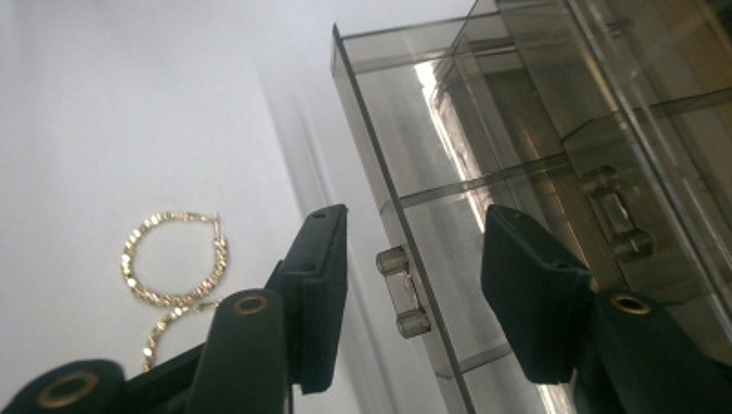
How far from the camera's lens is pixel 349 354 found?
186mm

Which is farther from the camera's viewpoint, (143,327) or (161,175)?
(161,175)

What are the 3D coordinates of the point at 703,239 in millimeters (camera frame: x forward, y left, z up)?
(124, -109, -11)

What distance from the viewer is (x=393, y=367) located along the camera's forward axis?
0.188 metres

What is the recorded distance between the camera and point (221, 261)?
0.186 metres

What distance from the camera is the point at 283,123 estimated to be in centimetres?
21.7

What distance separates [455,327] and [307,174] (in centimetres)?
11.0

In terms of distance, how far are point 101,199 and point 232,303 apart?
0.502 ft

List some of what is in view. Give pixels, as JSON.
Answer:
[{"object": "small clear handle", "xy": [402, 289]}]

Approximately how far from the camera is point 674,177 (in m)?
0.129

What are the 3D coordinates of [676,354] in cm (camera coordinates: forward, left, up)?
(5.5, -4.4, -2.1)

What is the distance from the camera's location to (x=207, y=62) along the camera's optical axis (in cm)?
21.8

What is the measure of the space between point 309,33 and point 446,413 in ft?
0.726

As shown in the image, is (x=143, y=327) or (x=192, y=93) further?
(x=192, y=93)

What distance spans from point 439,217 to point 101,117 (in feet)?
0.586

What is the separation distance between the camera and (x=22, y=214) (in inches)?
6.87

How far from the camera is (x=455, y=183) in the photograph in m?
0.229

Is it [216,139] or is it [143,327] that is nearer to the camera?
[143,327]
